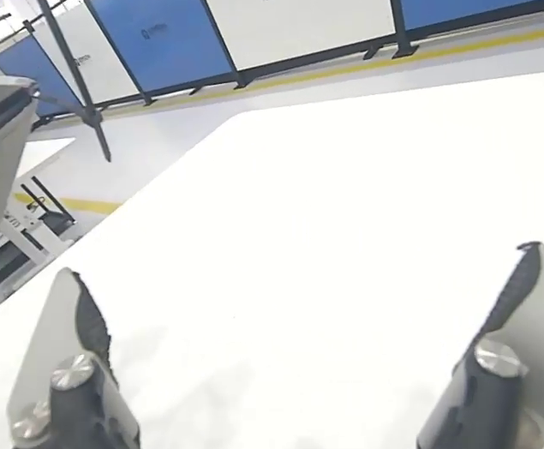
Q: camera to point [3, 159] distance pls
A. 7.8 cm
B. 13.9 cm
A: B. 13.9 cm
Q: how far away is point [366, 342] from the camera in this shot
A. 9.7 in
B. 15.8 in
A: A. 9.7 in
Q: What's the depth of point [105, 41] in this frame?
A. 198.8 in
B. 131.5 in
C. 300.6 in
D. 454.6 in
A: B. 131.5 in
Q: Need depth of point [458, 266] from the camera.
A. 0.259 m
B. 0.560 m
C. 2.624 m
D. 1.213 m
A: A. 0.259 m
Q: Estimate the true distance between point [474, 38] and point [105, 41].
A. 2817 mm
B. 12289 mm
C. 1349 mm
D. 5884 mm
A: A. 2817 mm
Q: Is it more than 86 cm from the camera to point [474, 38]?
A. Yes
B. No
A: A. Yes
